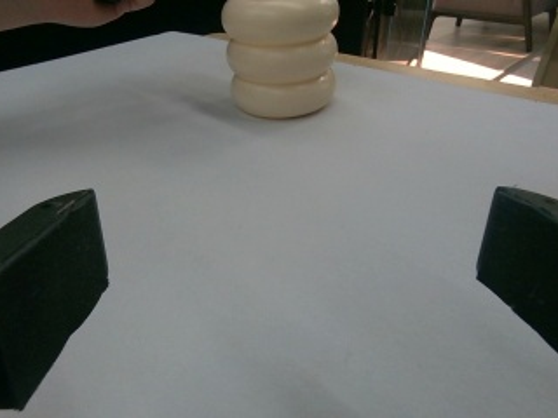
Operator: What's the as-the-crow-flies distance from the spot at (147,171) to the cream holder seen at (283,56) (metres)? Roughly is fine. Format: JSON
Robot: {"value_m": 0.15}
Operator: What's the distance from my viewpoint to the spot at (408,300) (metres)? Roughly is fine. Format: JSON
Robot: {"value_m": 0.18}
